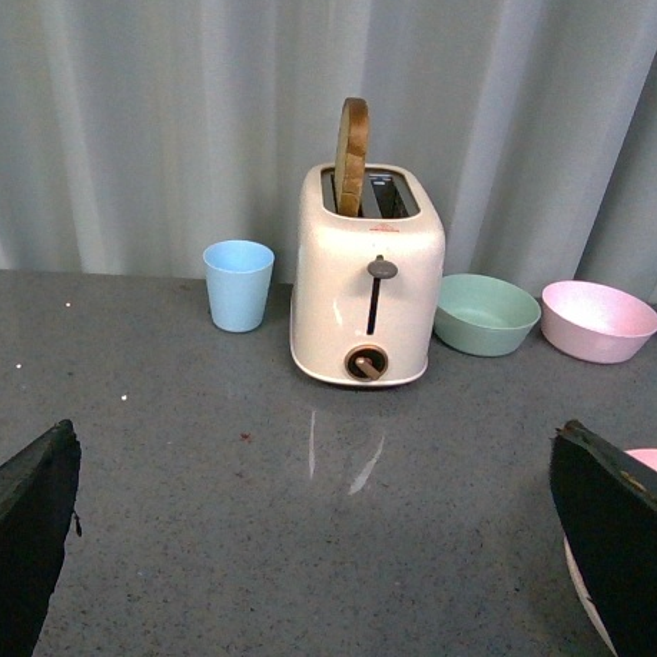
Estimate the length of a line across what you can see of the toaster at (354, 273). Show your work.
Real size ≈ 12.7 cm
Opposite edges: (296, 269), (439, 281)
Apparent size = sqrt((439 - 296)^2 + (281 - 269)^2) = 144 px
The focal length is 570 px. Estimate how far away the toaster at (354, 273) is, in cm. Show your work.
Distance = focal length * real size / apparent size = 570 * 12.7 / 144 = 50.3 cm
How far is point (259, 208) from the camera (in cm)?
72.6
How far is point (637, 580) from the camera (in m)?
0.079
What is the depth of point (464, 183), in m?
0.655
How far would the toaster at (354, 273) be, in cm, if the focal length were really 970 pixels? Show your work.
Distance = focal length * real size / apparent size = 970 * 12.7 / 144 = 85.5 cm
